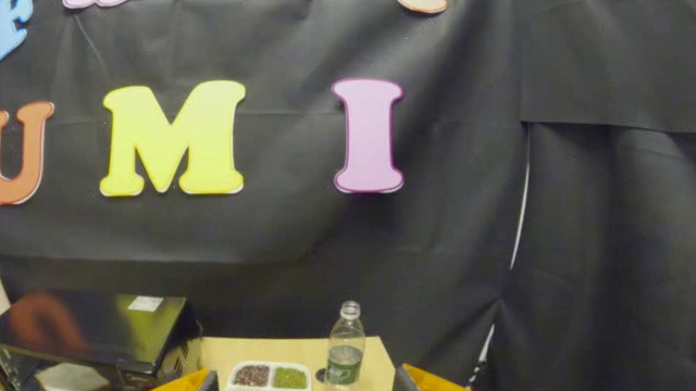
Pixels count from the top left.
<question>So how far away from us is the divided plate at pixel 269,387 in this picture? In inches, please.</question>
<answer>20.6 inches</answer>
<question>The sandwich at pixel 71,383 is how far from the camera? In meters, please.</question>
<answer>0.353 meters</answer>
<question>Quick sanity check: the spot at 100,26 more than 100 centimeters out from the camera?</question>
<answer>Nope</answer>
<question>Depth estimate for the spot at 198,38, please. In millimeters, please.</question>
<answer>696 millimeters</answer>
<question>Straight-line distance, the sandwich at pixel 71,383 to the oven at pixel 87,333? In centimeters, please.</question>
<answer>14.8 centimeters</answer>
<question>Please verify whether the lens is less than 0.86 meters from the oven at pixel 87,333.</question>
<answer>Yep</answer>
